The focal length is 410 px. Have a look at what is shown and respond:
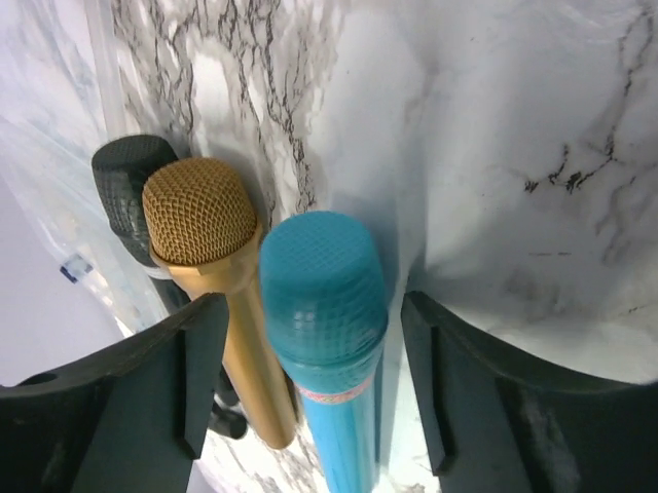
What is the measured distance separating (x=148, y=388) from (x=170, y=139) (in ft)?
0.528

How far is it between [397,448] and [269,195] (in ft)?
0.528

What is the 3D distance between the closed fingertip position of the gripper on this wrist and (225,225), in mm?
49

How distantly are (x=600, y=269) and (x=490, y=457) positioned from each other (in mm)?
63

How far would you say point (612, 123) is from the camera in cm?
8.6

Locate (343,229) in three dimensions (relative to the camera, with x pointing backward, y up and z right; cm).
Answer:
(-12.7, 0.6, 0.4)

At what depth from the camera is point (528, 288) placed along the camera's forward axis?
0.395 feet

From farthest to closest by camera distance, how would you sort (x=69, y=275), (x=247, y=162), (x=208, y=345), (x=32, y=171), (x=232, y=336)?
(x=32, y=171) → (x=69, y=275) → (x=232, y=336) → (x=247, y=162) → (x=208, y=345)

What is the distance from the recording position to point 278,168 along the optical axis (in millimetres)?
166

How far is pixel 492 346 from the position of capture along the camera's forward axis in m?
0.090

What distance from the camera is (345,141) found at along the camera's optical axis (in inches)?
5.34

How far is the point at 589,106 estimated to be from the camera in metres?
0.087

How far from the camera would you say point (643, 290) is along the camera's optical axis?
100mm

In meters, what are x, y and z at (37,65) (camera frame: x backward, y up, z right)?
(-0.273, 0.126, -0.201)

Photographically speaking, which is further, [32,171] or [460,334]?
[32,171]

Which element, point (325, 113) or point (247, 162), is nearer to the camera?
point (325, 113)

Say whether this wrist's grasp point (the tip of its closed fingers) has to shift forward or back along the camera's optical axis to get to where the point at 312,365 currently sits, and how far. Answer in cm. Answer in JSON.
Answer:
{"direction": "back", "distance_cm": 1.8}

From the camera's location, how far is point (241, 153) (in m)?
0.177

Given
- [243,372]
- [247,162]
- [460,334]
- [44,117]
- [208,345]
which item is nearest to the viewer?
[460,334]

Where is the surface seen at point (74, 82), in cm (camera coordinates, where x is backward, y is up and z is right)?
(-25.0, 10.4, -16.1)

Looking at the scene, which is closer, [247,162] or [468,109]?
[468,109]

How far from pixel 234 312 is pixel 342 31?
13.5 centimetres

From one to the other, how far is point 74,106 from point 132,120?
78 mm

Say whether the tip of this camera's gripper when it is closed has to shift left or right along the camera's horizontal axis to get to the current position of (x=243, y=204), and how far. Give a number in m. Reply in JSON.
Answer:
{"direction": "left", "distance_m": 0.031}

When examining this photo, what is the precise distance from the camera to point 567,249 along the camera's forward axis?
10.7 centimetres

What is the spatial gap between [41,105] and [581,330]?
1.252ft

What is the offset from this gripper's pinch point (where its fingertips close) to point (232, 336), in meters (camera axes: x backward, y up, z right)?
(-0.063, -0.026, -0.046)
